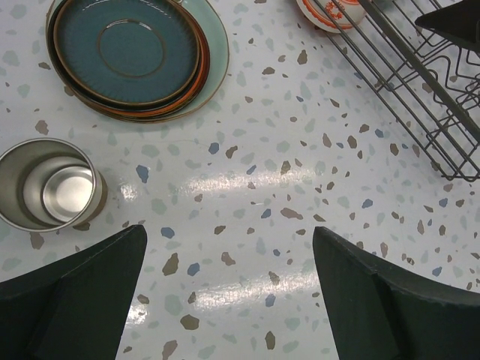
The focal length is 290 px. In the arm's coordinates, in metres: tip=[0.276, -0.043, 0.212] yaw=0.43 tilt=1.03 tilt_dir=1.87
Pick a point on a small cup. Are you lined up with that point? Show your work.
Small cup: pixel (52, 187)
Spot straight below the gripper: (196, 232)
Error right in the picture: about -0.154 m
Error up in the picture: about 0.046 m
Picture right, in the arm's axes = (cos(yaw), sin(yaw)) = (cos(0.43), sin(0.43)) = (0.909, 0.417)
Picture up, in the arm's axes = (-sin(yaw), cos(yaw)) = (-0.417, 0.909)
Move = error right * picture right + error up * picture up = -0.154 * (0.909, 0.417) + 0.046 * (-0.417, 0.909) = (-0.159, -0.022) m
New position = tip + move = (0.276, -0.043) + (-0.159, -0.022) = (0.117, -0.065) m
Distance to move = sqrt((-0.159)^2 + (-0.022)^2) = 0.161 m
Lined up (within 0.02 m)? 0.161 >= 0.02, so no
